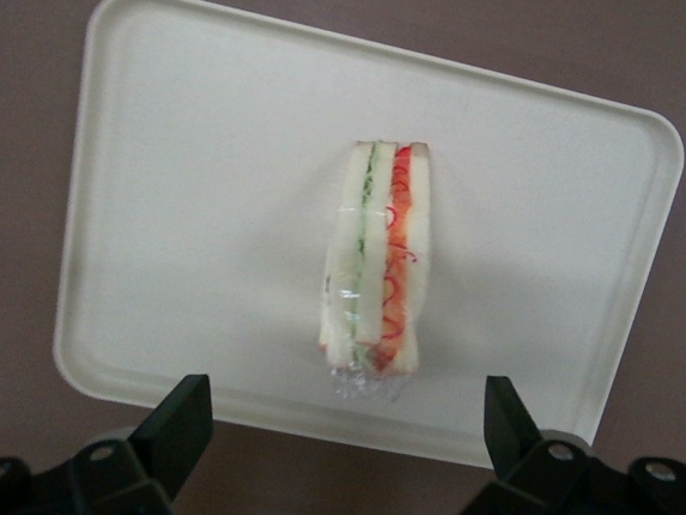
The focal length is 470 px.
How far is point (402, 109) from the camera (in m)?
0.30
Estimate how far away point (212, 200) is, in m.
0.30
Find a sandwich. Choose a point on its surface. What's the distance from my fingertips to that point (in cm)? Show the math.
Where the fingertips would meet: pixel (351, 382), depth ≈ 16.3 cm
Sandwich: pixel (377, 258), depth ≈ 23.0 cm
Forward = object depth - fingertip depth = 23.0 - 16.3 = 6.7 cm
Right of the fingertips ≈ 0.8 cm
Down from the fingertips ≈ -4.0 cm
Straight-line distance = √(forward² + right² + down²) = √(6.7² + 0.8² + (-4.0)²) = 7.8 cm
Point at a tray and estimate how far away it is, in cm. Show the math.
Location: (192, 180)
Opposite edges: (71, 181), (633, 316)
Size in pixels = √((633 - 71)² + (316 - 181)²) = 578 px
Real size ≈ 38.6 cm
Depth = focal length × real size / size in pixels = 470 × 38.6 / 578 = 31.4 cm
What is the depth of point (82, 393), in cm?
32.3
